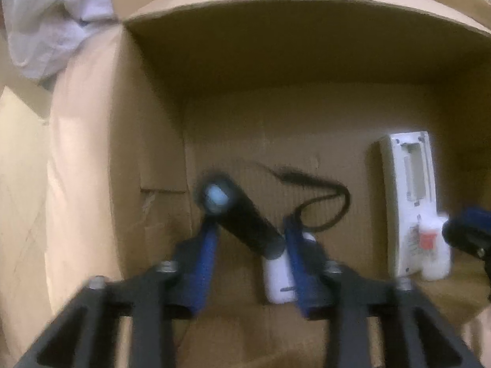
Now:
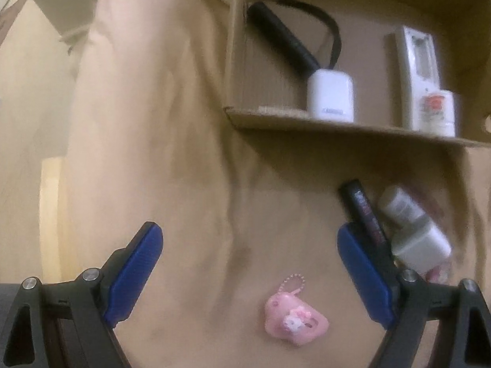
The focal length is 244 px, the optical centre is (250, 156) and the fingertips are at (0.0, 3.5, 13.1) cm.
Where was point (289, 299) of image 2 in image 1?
out of view
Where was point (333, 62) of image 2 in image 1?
[298, 213]
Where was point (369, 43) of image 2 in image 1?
[346, 163]
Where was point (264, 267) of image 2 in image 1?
out of view
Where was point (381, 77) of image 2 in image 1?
[361, 212]
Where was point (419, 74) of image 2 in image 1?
[410, 198]
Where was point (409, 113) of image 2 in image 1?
[396, 258]
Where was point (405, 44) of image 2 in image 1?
[392, 159]
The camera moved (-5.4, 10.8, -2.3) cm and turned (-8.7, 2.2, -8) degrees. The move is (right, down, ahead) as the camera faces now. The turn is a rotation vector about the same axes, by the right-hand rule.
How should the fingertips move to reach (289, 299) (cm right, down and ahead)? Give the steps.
Match in image 1: out of view, so can't triangulate
Estimated depth ≈ 15.7 cm
Right of the camera ≈ 2.9 cm
Down from the camera ≈ 10.6 cm
Offset = (right, down, depth) - fingertips = (2.9, 10.6, 15.7) - (0.0, 3.5, 13.1) = (2.9, 7.1, 2.6) cm
Between the fingers? no
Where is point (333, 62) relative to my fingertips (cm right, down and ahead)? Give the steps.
Match in image 1: (298, 213)
Lens distortion: too large to triangulate
Estimated depth ≈ 20.9 cm
Right of the camera ≈ 7.8 cm
Down from the camera ≈ -8.8 cm
Offset = (right, down, depth) - fingertips = (7.8, -8.8, 20.9) - (0.0, 3.5, 13.1) = (7.8, -12.3, 7.8) cm
Between the fingers? no
